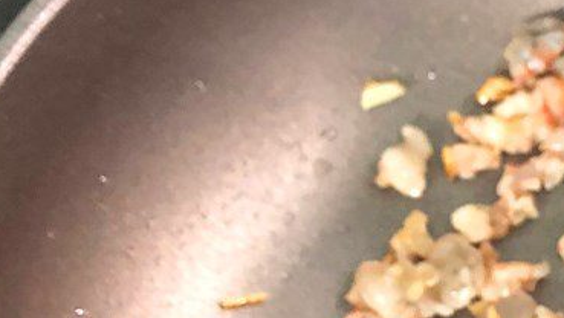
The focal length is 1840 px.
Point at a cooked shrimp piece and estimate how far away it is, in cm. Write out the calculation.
Position in the image: (405, 164)
Endpoints: (396, 190), (418, 127)
Size in the image = sqrt((418 - 396)^2 + (190 - 127)^2) = 67 px
Actual size ≈ 1.5 cm
Distance = focal length * actual size / size in the image = 1840 * 1.5 / 67 = 41.2 cm
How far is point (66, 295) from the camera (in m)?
0.403
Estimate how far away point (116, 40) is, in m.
0.397
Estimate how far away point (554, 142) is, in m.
0.417
